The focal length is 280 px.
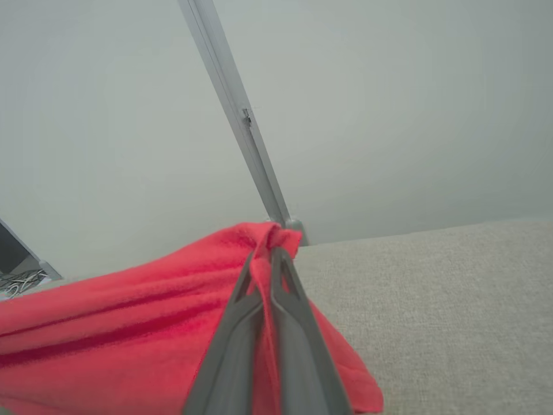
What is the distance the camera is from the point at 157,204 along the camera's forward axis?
0.753 metres

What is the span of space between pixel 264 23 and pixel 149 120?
317mm

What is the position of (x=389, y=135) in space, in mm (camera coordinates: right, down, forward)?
(199, -126, 524)

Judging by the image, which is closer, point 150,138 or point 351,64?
point 351,64

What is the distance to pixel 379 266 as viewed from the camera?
0.980ft

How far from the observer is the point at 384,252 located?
0.320m

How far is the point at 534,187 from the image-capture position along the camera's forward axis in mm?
508

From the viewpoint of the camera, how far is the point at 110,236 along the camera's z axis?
86.0 cm

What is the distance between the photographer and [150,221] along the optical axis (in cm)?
78.9

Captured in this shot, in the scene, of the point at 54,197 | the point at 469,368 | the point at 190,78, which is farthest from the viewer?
the point at 54,197

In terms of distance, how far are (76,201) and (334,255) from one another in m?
0.811

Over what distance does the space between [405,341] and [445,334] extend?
0.030 metres

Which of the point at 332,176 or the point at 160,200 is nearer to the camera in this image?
the point at 332,176

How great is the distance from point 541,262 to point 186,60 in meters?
0.600

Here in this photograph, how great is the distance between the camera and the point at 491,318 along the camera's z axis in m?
0.213

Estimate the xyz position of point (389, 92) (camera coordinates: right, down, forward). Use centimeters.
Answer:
(18.5, -18.8, 48.9)

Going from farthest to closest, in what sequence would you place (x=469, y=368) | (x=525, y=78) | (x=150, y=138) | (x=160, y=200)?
(x=160, y=200) > (x=150, y=138) > (x=525, y=78) > (x=469, y=368)

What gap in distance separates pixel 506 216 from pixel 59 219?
1172 millimetres

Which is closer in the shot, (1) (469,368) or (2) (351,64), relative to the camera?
(1) (469,368)

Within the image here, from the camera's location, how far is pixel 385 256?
31.3cm

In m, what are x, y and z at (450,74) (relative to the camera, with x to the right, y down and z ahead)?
(0.266, -0.203, 0.456)

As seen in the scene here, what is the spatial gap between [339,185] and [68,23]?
62.9 cm

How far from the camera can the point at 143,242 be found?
2.768 ft
